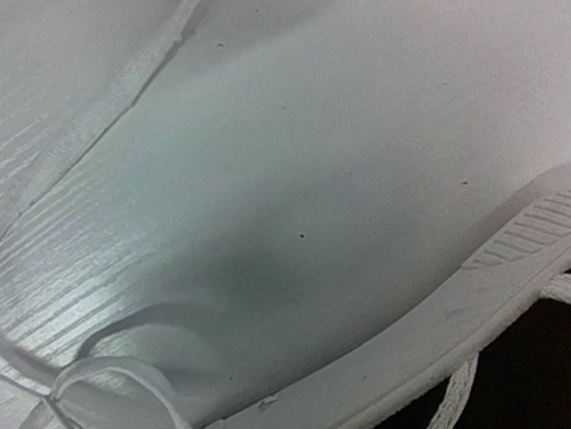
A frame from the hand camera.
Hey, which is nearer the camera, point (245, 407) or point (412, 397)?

point (412, 397)

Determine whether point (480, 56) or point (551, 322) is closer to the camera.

point (551, 322)

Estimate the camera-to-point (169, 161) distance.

0.115 m

